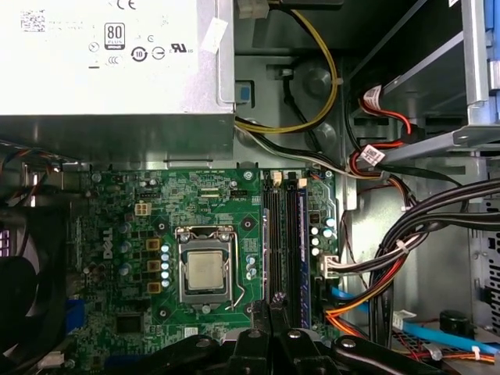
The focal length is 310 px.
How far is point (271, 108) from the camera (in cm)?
28.9
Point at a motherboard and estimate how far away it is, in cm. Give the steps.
Pixel: (176, 251)
Edge pixels: (73, 272), (321, 269)
Size in pixels = sqrt((321 - 73)^2 + (272 - 269)^2) = 248 px
Actual size: about 21.2 cm
Distance from the camera = focal length * actual size / size in pixels = 310 * 21.2 / 248 = 26.5 cm
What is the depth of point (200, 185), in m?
0.272
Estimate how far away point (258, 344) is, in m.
0.100
